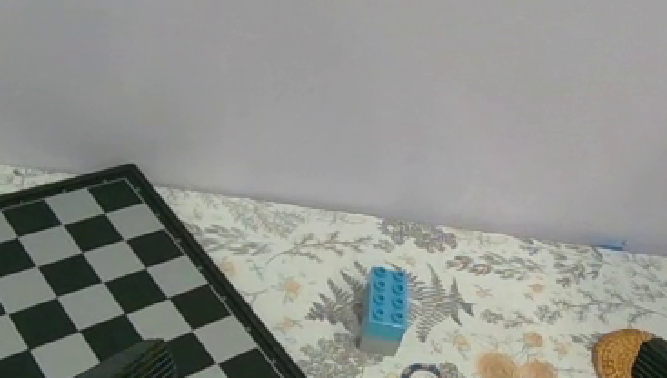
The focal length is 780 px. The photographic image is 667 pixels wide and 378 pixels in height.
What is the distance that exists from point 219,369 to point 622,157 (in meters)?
0.437

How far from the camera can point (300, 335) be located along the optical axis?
642 mm

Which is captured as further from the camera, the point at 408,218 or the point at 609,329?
the point at 408,218

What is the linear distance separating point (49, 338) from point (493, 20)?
1.379 feet

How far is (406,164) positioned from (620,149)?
21.1cm

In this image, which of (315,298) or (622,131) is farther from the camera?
(622,131)

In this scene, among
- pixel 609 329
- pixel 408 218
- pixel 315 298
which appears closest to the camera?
pixel 315 298

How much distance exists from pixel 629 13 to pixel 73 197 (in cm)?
49.3

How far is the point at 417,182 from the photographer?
757mm

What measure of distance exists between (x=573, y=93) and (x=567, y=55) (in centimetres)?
4.1

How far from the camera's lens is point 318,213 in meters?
0.765

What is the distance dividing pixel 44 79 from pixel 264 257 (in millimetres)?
231

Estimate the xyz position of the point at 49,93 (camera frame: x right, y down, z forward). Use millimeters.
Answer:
(-232, -77, 681)

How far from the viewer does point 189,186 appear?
2.468 ft

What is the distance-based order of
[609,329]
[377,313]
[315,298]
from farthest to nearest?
1. [609,329]
2. [315,298]
3. [377,313]

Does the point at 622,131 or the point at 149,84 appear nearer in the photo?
the point at 149,84

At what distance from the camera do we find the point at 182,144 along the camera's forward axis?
0.721 meters

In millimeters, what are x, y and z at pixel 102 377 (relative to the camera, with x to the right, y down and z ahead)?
(-35, 29, 121)

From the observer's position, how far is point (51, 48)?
655 millimetres

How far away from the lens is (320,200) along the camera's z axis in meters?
0.769

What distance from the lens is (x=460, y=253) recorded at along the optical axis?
761mm

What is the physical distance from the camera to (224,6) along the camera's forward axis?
0.635 m

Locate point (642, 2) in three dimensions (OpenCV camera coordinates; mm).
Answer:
(259, -156, 641)
